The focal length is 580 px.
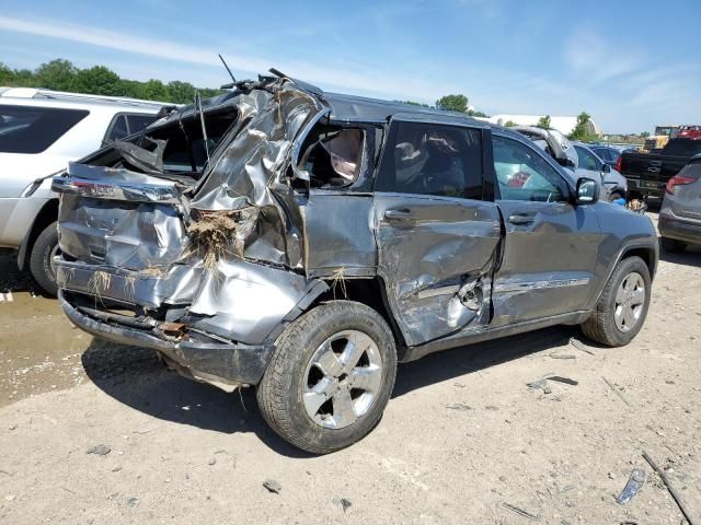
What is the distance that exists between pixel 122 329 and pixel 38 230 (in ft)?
10.6

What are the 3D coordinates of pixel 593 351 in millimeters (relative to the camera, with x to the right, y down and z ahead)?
(2128, 783, 5121)

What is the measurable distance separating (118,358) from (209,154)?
1932mm

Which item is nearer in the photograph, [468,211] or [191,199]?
[191,199]

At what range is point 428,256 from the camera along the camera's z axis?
11.6ft

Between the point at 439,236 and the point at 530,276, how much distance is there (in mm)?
1023

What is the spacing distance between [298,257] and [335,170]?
2.32ft

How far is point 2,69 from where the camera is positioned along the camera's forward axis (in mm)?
50688

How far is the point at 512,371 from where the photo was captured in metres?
4.60

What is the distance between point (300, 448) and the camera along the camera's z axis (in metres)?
3.19

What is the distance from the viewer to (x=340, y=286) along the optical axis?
324 centimetres

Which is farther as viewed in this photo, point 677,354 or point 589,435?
point 677,354

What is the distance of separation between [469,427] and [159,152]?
9.20 feet

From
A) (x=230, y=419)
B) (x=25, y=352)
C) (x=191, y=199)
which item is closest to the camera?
(x=191, y=199)

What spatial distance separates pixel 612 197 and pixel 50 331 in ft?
40.2

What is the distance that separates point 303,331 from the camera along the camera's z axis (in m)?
2.99

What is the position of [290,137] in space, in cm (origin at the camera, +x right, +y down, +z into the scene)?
(-32, -67, 311)

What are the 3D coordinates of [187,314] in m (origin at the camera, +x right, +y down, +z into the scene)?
(-0.81, 0.26, 2.92)

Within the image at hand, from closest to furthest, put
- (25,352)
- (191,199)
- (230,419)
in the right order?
(191,199) → (230,419) → (25,352)

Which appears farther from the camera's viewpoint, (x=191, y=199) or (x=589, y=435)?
(x=589, y=435)

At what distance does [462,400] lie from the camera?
405 centimetres

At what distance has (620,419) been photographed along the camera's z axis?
3889 millimetres

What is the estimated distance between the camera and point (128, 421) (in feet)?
11.7
